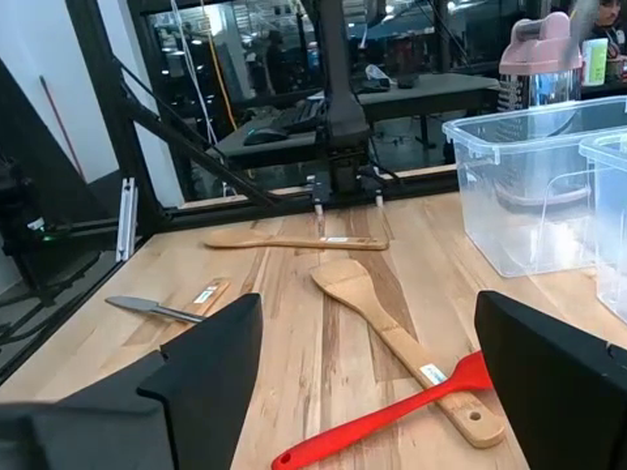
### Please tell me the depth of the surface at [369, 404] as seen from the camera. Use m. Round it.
About 0.33 m.

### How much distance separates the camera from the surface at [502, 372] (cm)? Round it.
I'd say 9 cm.

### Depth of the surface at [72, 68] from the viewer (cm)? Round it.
Roughly 338 cm from the viewpoint.

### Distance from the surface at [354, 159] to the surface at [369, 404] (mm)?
Best guess: 506 mm.

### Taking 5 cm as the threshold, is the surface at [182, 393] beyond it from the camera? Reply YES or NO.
YES

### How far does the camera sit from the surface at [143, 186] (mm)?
The depth is 758 mm.

